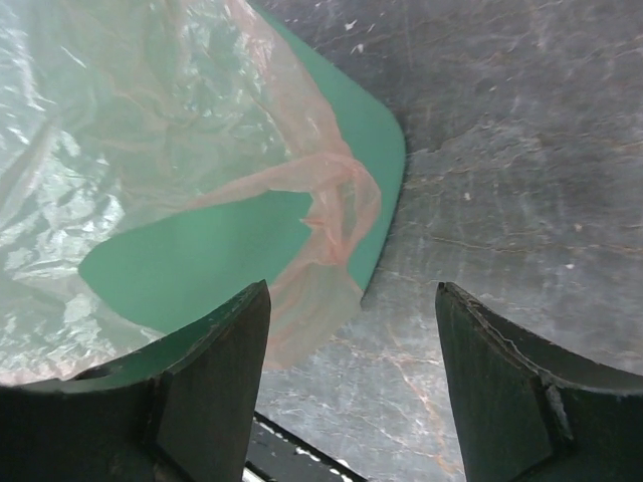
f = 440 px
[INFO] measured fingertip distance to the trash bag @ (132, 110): 9.1 centimeters
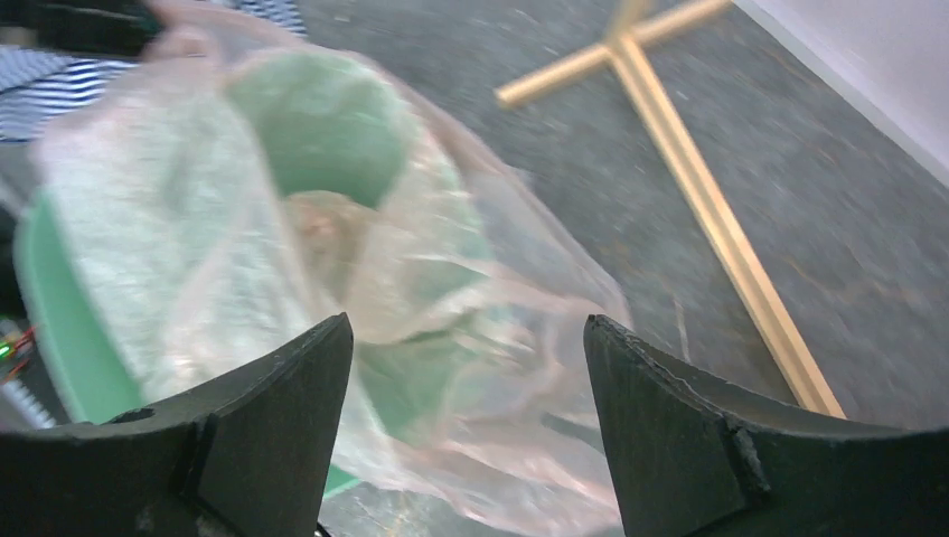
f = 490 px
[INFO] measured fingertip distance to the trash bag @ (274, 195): 12.3 centimeters
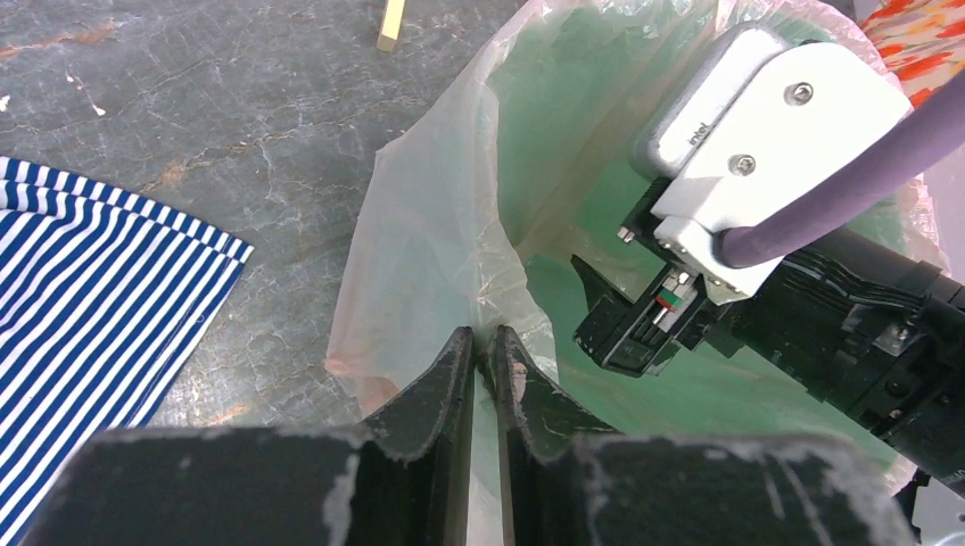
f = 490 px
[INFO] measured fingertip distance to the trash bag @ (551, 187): 14.0 centimeters
